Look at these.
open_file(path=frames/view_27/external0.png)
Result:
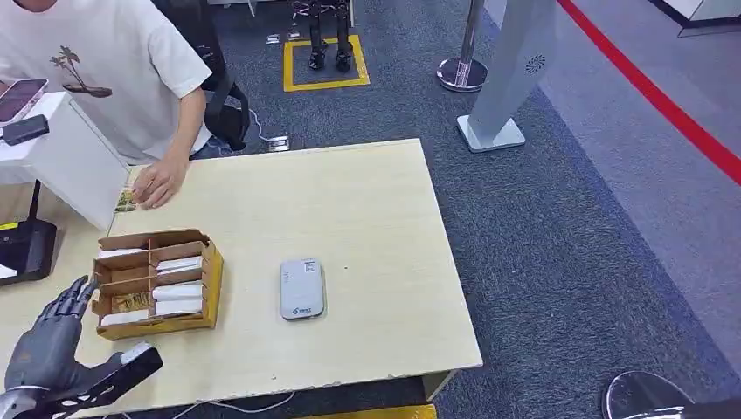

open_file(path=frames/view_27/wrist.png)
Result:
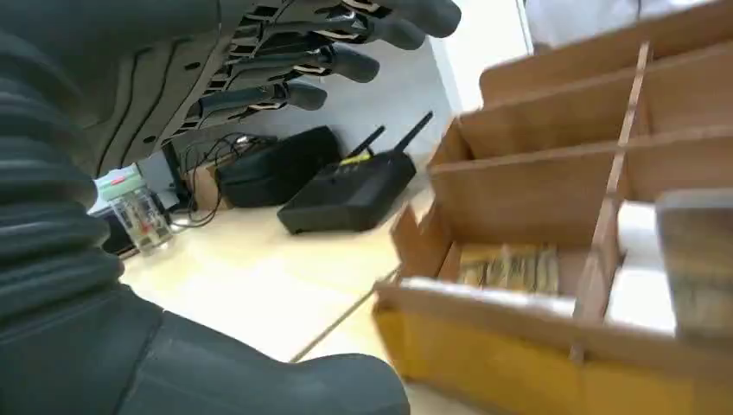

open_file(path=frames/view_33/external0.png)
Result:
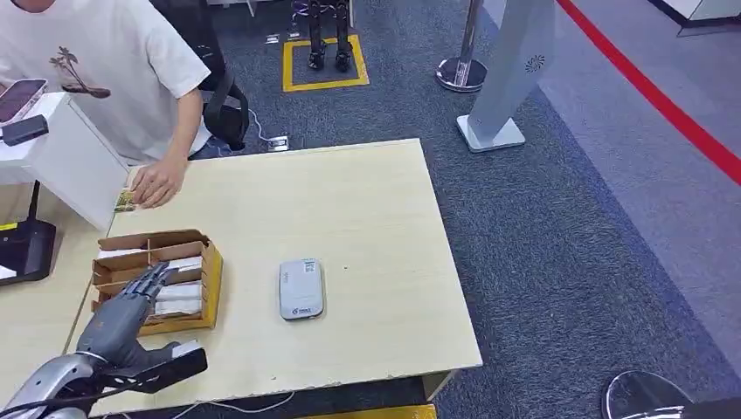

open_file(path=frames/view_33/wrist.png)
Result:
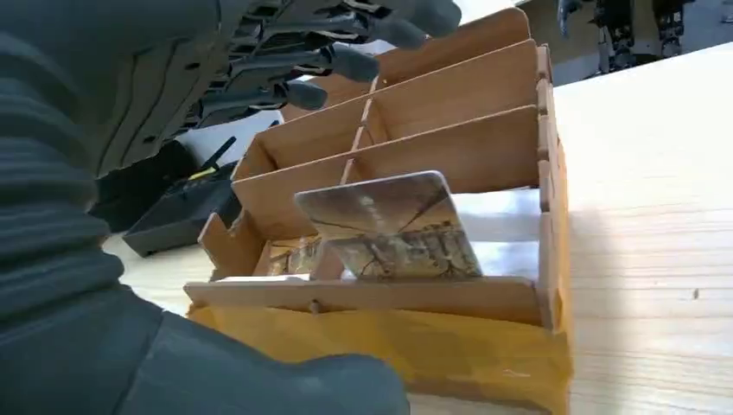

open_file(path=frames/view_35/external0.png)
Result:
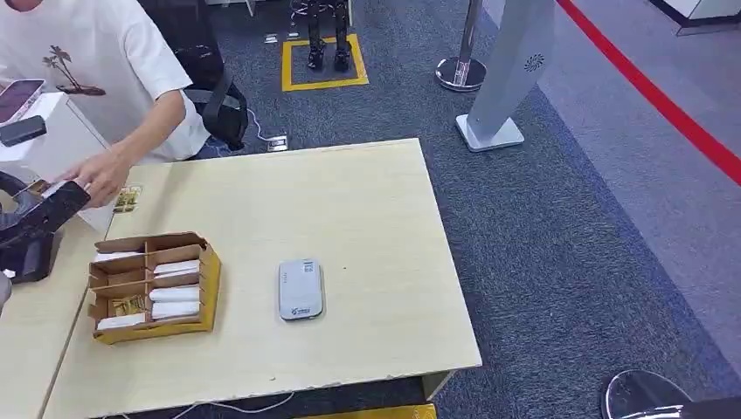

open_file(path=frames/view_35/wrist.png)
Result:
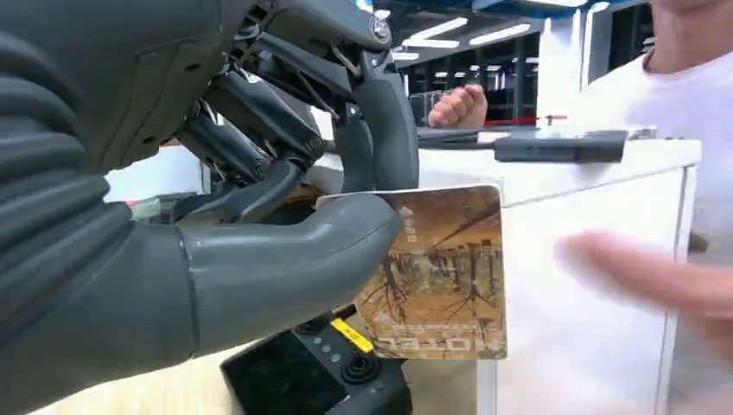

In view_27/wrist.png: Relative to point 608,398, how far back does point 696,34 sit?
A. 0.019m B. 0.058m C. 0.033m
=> B.
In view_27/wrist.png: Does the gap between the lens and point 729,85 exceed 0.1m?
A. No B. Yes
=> B.
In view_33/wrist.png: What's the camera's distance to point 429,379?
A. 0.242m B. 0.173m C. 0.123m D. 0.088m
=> B.
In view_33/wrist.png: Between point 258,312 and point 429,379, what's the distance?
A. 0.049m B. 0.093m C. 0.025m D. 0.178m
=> B.
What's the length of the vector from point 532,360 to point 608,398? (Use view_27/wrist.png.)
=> 0.025m
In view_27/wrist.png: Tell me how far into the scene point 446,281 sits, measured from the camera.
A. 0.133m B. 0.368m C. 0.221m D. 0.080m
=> C.
